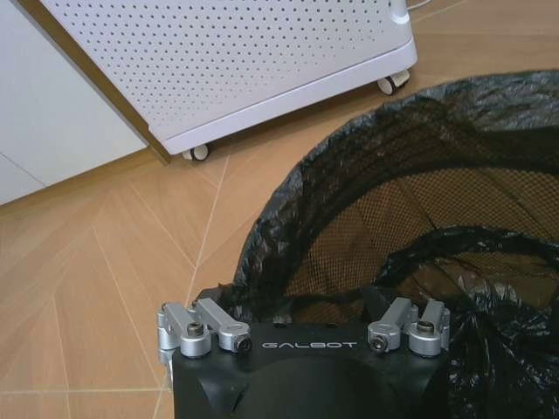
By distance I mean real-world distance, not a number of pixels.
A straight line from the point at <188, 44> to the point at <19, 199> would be 39.5 inches long.
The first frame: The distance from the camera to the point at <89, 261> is 30.4 inches.
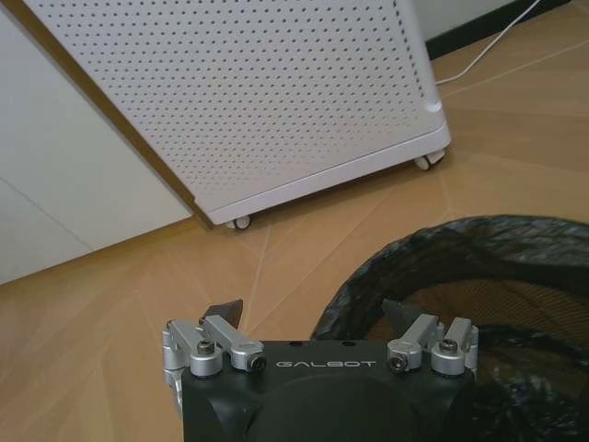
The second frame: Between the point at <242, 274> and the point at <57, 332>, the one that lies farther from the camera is the point at <57, 332>.
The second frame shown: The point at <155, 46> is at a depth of 24.1 inches.
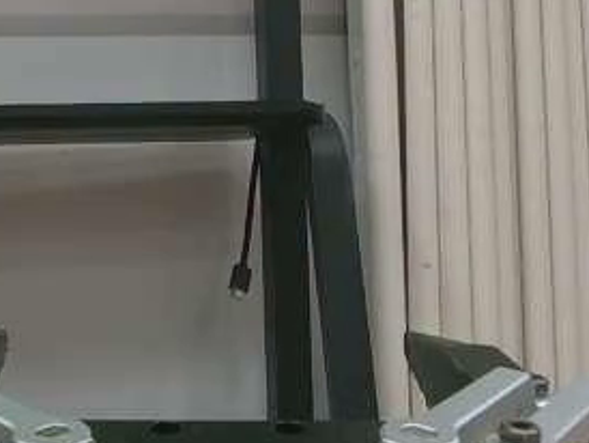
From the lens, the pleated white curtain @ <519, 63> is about 37.5 inches away.
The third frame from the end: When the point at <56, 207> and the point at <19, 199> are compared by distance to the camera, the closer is the point at <56, 207>.
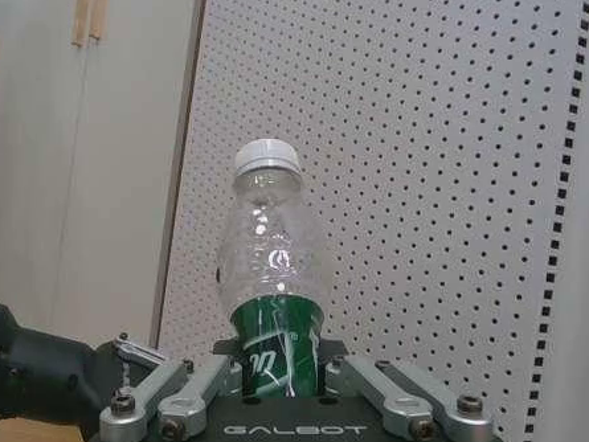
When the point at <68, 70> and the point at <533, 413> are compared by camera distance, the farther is the point at <68, 70>.
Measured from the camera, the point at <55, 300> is 43.0 inches away.
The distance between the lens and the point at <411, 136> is 20.9 inches.
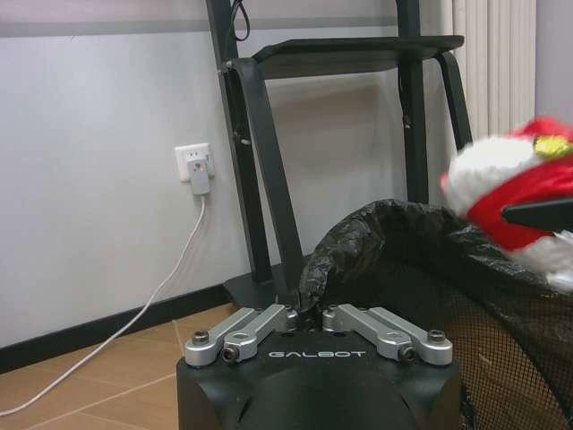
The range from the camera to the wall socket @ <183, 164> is 33.8 inches.
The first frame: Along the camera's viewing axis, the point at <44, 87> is 29.4 inches out.
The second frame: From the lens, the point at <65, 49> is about 26.5 inches away.
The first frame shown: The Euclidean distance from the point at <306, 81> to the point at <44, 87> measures 22.6 inches.
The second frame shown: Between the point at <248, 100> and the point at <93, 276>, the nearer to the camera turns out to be the point at <248, 100>.
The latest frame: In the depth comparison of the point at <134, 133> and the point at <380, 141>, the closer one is the point at <134, 133>.
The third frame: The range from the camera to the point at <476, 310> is 37.0 inches.
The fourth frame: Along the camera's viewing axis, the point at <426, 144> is 20.4 inches out.
